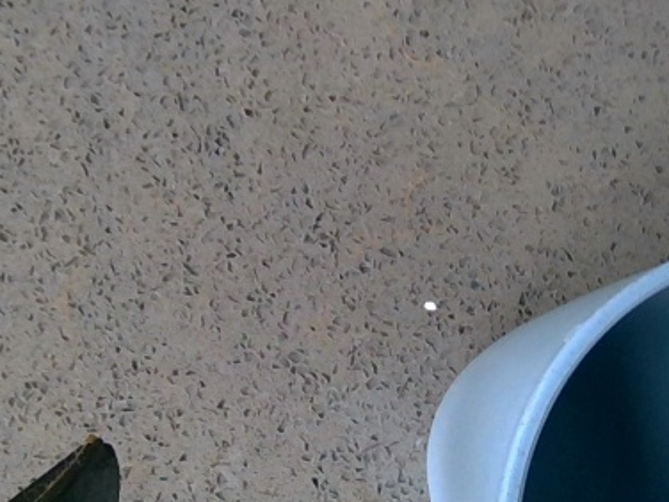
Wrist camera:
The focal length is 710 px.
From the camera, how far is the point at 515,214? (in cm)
20.3
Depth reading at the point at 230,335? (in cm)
18.9
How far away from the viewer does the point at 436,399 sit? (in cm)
19.0
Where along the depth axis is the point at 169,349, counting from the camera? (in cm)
18.7
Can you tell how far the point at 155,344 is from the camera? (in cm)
18.7
